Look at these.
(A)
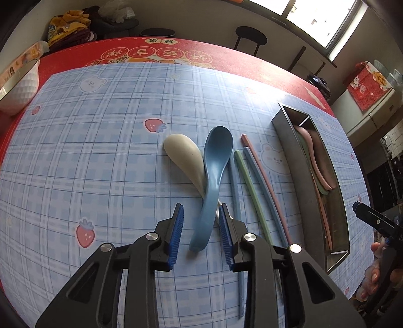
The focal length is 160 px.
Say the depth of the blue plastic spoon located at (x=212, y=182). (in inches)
6.2 inches
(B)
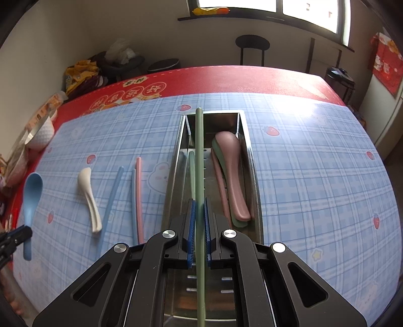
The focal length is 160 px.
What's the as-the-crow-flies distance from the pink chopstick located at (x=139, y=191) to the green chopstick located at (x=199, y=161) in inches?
4.6 inches
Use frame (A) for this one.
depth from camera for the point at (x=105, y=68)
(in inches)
9.0 inches
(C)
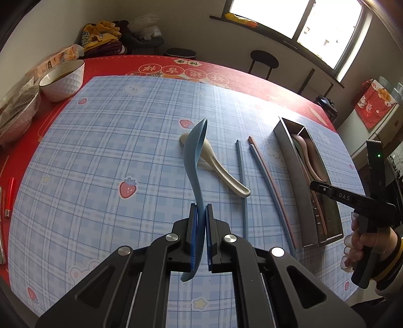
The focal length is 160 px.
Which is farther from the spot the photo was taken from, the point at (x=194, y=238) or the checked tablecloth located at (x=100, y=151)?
the checked tablecloth located at (x=100, y=151)
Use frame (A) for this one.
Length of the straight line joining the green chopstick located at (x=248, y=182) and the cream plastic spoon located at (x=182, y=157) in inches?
3.3 inches
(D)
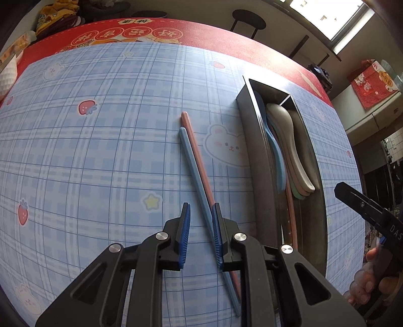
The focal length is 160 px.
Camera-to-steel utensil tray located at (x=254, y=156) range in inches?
6.5 inches
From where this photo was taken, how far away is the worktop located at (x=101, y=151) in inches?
5.3 inches
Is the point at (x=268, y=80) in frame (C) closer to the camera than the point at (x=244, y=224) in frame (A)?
nope
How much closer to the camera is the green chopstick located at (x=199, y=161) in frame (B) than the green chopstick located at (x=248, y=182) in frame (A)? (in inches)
2.2 inches
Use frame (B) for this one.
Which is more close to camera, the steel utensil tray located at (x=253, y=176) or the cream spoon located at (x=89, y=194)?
the steel utensil tray
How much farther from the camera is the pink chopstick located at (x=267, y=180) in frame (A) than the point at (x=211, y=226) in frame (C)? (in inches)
3.9 inches
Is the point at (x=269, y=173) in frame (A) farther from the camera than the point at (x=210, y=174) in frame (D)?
yep
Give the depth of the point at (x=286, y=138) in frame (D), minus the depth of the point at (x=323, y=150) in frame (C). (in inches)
-6.9 inches
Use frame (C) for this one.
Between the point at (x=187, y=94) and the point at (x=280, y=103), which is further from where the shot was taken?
the point at (x=280, y=103)
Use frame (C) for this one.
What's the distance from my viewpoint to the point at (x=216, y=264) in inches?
2.5 inches
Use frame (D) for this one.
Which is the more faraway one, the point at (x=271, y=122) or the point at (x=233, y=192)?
the point at (x=271, y=122)
